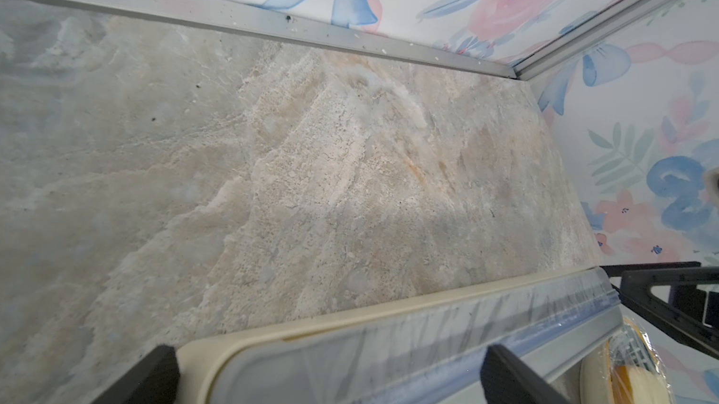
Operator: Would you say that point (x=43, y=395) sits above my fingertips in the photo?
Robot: No.
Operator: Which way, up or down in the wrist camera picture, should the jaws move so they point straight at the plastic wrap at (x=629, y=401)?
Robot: I'd say down.
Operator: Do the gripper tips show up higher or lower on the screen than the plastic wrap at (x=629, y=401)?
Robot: In the picture, the gripper tips appear higher than the plastic wrap at (x=629, y=401).
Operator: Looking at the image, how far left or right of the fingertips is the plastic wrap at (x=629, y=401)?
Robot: Should be 269 mm to the right.
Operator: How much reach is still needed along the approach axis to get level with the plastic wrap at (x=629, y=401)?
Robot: I'd say 109 mm.
